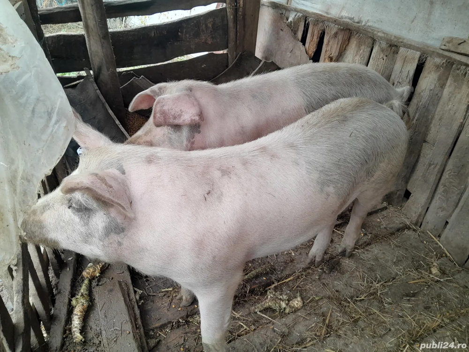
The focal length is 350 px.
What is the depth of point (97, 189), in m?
0.687
